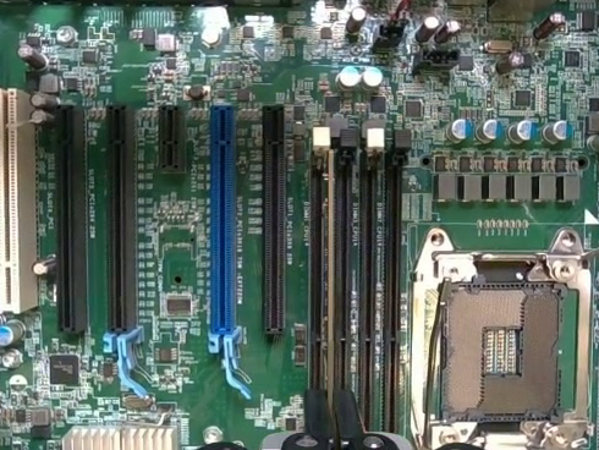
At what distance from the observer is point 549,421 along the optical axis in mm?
204

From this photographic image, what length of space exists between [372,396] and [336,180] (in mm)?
91

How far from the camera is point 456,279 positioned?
0.661 ft

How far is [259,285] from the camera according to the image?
200 millimetres

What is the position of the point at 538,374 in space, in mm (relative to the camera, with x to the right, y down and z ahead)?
(101, 64, 204)

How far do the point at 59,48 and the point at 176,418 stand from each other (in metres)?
0.161

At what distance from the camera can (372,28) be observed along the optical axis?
0.651 feet

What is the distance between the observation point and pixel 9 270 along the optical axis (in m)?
0.183

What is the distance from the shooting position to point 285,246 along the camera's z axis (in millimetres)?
200

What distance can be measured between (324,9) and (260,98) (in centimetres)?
4.5

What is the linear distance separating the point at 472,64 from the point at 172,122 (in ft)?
0.412

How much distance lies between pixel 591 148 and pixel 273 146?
0.440 ft

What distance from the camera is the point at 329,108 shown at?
0.199 meters

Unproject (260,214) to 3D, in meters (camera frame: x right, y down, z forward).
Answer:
(-0.016, -0.004, 0.199)

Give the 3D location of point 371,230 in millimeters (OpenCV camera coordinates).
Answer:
(30, 2, 200)

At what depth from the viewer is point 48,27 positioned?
193 mm

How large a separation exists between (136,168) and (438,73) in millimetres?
131

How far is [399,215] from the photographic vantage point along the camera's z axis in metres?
0.199
